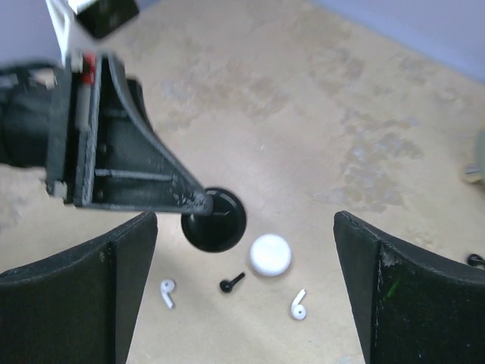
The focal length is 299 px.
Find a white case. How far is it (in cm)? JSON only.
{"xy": [270, 255], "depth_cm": 34.7}
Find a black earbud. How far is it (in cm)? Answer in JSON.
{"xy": [231, 282], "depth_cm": 34.5}
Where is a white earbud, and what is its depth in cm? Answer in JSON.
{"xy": [167, 294], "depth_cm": 34.8}
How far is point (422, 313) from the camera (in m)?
0.07
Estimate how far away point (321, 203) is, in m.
0.40
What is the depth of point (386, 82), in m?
0.48
